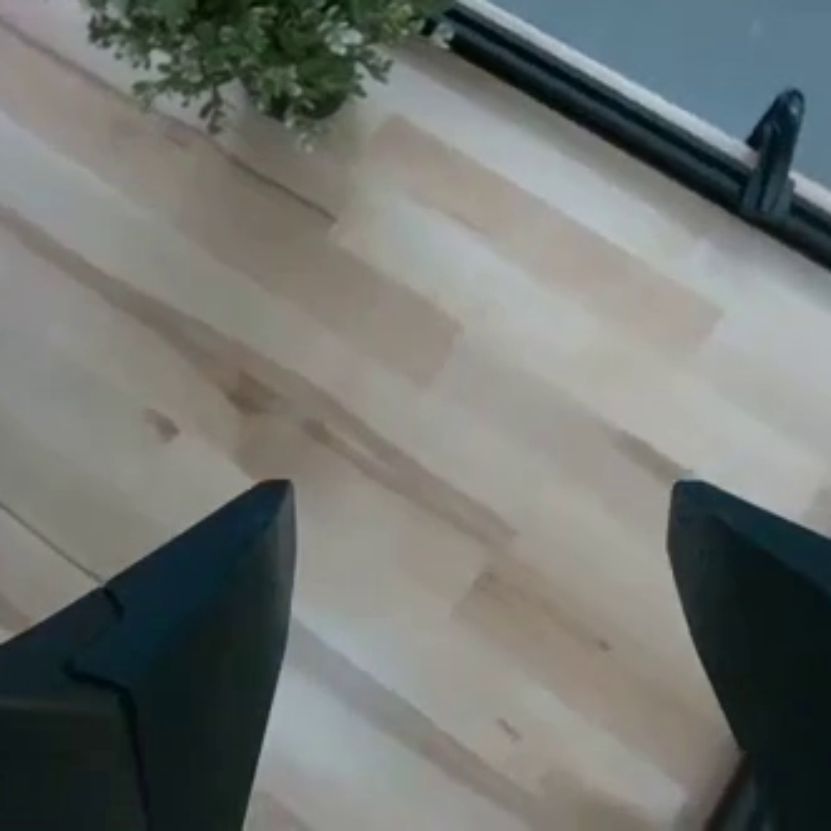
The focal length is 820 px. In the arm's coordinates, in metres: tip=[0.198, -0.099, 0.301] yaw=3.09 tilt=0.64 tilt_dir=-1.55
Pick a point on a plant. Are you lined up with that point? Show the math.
Plant: pixel (244, 3)
Going straight down, the gripper lands at: (480, 588)
Gap right in the image ≈ -0.095 m
Gap up in the image ≈ 0.229 m
Image right, in the arm's axes = (cos(yaw), sin(yaw)) = (cos(3.09), sin(3.09)) = (-0.999, 0.052)
Image up, in the arm's axes = (-sin(yaw), cos(yaw)) = (-0.052, -0.999)
Move = gap right × image right + gap up × image up = -0.095 × (-0.999, 0.052) + 0.229 × (-0.052, -0.999) = (0.083, -0.234) m
Target = tip + move = (0.198, -0.099) + (0.083, -0.234) = (0.281, -0.333) m
Distance to move = √(0.083² + (-0.234)²) = 0.248 m
Lined up (within 0.02 m)? 0.248 ≥ 0.02, so no
